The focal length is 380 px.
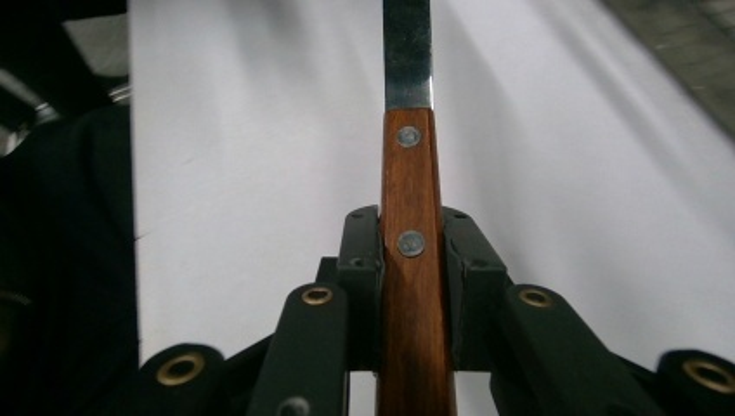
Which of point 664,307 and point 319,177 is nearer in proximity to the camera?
point 664,307

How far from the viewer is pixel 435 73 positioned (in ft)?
0.630

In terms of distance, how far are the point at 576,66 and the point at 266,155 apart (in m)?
0.157

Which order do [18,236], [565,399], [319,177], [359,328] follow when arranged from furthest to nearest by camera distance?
[18,236], [319,177], [359,328], [565,399]

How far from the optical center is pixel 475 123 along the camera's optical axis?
17.6 cm

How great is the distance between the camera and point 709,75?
5.98 inches

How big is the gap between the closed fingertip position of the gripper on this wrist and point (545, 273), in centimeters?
6.9

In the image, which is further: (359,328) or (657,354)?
(657,354)

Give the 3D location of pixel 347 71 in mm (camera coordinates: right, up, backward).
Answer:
(-11, 73, -202)

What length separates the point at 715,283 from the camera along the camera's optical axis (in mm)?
133

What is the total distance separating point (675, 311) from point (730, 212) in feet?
0.155

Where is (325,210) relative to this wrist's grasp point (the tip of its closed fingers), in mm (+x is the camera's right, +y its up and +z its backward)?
(-28, 5, -56)

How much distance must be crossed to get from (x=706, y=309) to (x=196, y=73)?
0.856ft

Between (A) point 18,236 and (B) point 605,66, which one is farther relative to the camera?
(A) point 18,236

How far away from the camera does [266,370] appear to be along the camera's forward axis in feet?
0.171

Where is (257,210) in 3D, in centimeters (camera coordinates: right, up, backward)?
(-5.1, -0.1, -17.4)

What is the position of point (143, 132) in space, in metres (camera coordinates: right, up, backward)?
(-0.123, 0.041, -0.205)

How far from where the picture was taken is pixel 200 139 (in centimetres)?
19.7

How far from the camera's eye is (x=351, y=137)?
183 mm

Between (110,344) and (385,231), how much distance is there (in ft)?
0.813

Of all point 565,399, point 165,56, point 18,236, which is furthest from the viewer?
point 18,236

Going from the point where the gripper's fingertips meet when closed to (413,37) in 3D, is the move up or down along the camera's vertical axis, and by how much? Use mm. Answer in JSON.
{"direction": "up", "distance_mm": 54}

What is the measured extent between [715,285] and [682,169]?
0.156ft

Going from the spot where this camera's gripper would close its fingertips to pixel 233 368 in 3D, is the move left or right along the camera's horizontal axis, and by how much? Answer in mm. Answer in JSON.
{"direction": "left", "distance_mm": 31}

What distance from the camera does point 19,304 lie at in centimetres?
24.5

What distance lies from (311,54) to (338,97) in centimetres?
3.7

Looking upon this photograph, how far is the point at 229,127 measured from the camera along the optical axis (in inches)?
7.80
